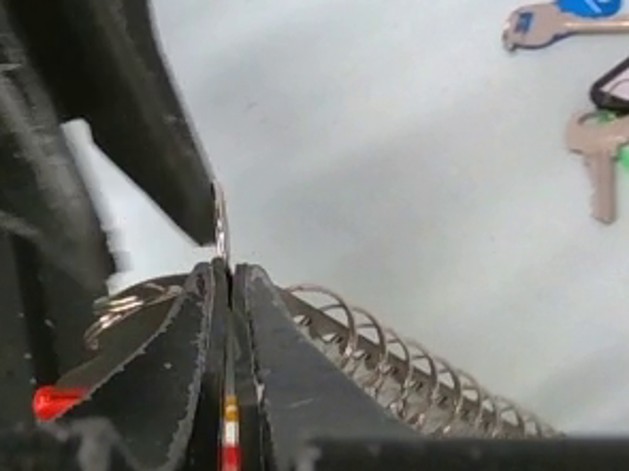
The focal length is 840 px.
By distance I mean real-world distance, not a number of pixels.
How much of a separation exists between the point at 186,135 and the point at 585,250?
0.585ft

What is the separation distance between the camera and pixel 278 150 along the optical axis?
0.381 meters

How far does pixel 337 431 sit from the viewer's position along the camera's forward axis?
79mm

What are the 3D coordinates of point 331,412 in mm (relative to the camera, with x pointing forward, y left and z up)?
(84, -1, -17)

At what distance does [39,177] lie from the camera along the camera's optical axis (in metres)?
0.150

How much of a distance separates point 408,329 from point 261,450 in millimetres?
237

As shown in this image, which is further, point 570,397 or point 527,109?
point 527,109

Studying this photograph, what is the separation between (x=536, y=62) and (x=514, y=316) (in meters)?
0.122

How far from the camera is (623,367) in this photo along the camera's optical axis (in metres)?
0.273

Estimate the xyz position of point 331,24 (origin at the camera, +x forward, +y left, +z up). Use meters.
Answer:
(0.420, -0.008, 0.107)

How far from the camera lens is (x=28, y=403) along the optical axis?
33.8 centimetres

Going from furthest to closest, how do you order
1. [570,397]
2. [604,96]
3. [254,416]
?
1. [604,96]
2. [570,397]
3. [254,416]

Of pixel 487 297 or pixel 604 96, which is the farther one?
pixel 604 96

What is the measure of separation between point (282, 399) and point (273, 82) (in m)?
0.335

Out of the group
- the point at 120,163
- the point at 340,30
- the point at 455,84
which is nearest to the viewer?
the point at 120,163

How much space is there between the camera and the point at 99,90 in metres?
0.197

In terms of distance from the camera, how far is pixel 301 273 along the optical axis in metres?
0.336

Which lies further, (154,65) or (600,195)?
(600,195)

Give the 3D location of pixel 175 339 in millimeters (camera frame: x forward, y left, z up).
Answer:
(105, 18, -13)

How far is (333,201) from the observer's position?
0.352 meters

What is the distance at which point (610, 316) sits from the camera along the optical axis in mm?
285

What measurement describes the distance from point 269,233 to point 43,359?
113 millimetres

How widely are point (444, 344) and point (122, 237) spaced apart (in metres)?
0.162
